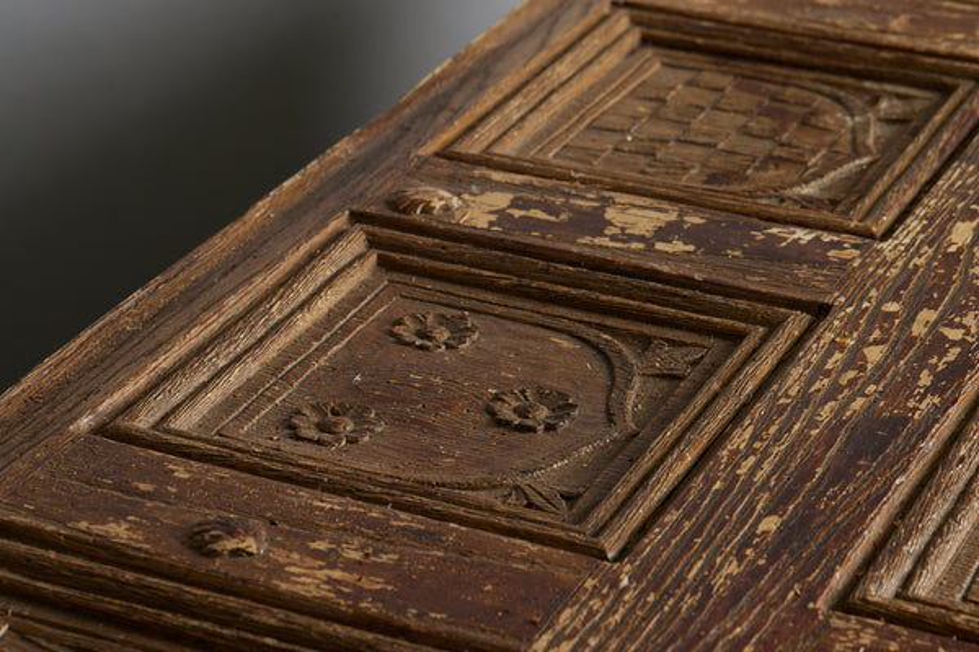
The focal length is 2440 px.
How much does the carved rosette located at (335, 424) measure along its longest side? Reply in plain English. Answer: 38 millimetres or so.
